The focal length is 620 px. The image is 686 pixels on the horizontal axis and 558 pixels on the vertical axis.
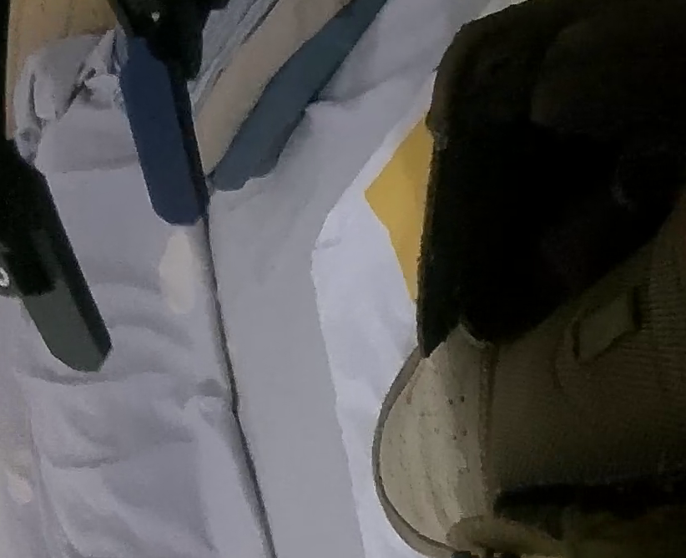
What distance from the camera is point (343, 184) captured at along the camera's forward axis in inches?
13.66

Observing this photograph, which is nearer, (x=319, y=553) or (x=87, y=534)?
(x=319, y=553)

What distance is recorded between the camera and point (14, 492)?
0.937 metres

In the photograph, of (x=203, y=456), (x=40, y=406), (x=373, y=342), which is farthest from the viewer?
(x=40, y=406)

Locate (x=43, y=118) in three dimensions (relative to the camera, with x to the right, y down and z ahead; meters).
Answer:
(-0.475, -0.269, 0.879)

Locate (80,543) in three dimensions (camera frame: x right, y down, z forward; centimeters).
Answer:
(-34.6, 30.3, 68.6)

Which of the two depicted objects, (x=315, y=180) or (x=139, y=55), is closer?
(x=139, y=55)

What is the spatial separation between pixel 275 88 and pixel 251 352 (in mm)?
211

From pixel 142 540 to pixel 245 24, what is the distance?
1.755ft

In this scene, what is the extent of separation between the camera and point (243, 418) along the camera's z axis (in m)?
0.520

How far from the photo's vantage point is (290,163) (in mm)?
432

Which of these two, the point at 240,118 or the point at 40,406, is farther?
the point at 40,406

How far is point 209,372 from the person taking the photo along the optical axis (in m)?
0.593

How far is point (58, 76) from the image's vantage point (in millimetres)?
854

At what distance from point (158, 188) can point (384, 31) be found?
200mm

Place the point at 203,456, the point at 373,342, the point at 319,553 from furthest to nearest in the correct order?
1. the point at 203,456
2. the point at 319,553
3. the point at 373,342

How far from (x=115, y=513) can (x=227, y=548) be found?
7.82 inches

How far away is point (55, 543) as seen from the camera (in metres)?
0.771

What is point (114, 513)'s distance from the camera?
2.171ft

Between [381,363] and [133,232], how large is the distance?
1.924 feet

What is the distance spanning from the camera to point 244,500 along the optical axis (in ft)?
1.601

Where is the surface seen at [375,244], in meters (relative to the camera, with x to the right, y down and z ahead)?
(0.014, -0.015, 0.263)

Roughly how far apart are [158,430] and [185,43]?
1.958 ft
